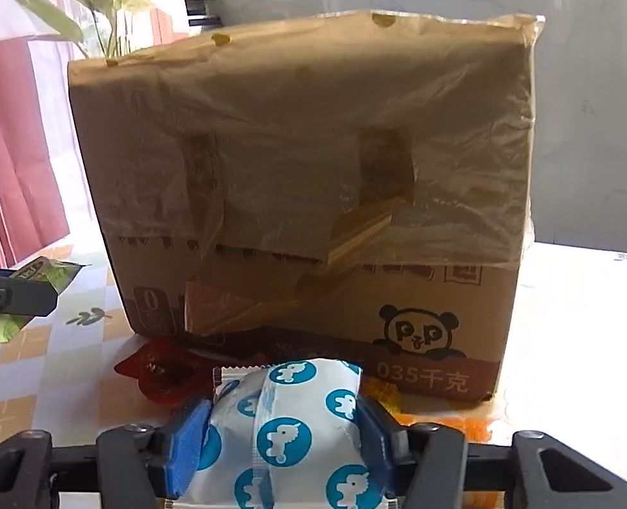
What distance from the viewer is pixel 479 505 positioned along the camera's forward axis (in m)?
0.199

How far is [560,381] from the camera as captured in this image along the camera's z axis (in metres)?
0.286

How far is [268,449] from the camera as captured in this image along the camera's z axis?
111mm

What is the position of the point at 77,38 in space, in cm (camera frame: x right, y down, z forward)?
(-36.5, -35.2, 63.7)

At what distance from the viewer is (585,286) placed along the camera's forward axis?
390 mm

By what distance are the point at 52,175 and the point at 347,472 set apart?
690 mm

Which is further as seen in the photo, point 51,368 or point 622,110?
point 622,110

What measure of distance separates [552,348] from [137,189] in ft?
1.041

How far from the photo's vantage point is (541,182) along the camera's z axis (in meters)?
1.425

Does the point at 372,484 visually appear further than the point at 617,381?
No

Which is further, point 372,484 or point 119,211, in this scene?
point 119,211

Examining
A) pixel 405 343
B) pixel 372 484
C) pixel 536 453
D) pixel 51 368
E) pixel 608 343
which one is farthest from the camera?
pixel 51 368

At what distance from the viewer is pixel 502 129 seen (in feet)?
0.669

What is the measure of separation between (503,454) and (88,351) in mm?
365

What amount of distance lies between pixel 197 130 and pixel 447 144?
0.139 metres

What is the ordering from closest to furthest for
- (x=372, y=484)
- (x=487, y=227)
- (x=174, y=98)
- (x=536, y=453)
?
(x=536, y=453), (x=372, y=484), (x=487, y=227), (x=174, y=98)

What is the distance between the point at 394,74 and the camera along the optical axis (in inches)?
8.14

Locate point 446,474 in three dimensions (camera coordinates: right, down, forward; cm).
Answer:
(2.4, 3.7, 7.4)

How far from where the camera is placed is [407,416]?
27.1 cm

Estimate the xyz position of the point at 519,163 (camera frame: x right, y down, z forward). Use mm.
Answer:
(98, -44, 209)

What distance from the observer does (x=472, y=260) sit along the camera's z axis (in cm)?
23.9

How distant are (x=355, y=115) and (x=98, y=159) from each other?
19.0 cm

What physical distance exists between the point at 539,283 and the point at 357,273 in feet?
0.750
